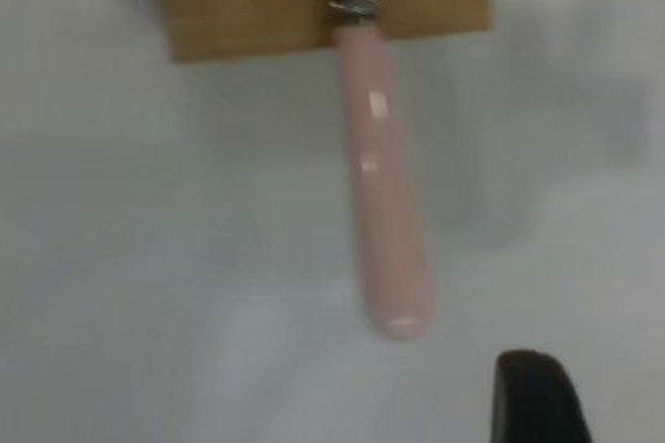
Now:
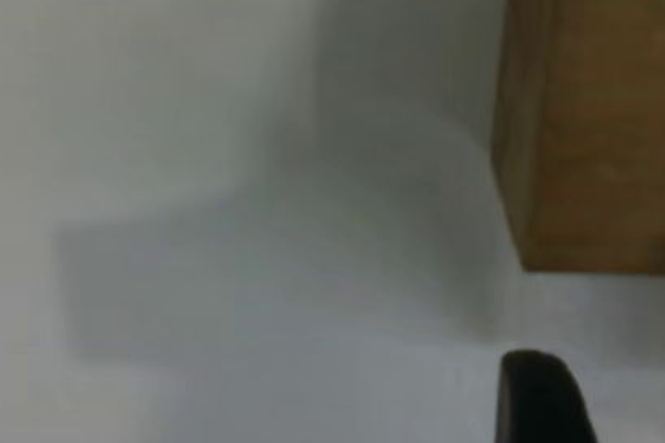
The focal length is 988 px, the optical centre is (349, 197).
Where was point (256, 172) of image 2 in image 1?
[45, 79]
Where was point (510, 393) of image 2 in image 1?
on the gripper
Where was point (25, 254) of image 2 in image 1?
out of view
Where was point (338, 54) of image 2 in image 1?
out of view
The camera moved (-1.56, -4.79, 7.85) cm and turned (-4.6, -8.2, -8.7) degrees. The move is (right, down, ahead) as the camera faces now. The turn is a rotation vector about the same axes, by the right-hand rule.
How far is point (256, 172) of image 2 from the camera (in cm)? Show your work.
Same point in image 1: (45, 79)
Lens distortion: small
With the camera's turn undone = (45, 79) rotated by (4.6, 8.2, 8.7) degrees = (217, -31)
Shift in y = -31 - 172 = -203 px
Pixels from centre = -31 - 197 = -228 px
Depth = (focal length * move down - pixels from centre * move ahead) / shift = (988 * (-4.79) - (-228) * 7.85) / (-203) = (-4732.52 - (-1789.8)) / (-203) = -2942.72 / (-203) = 14.5 cm
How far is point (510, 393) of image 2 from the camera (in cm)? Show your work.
Same point in image 1: it moves with the camera, so can't triangulate
Estimated depth ≈ 11.5 cm
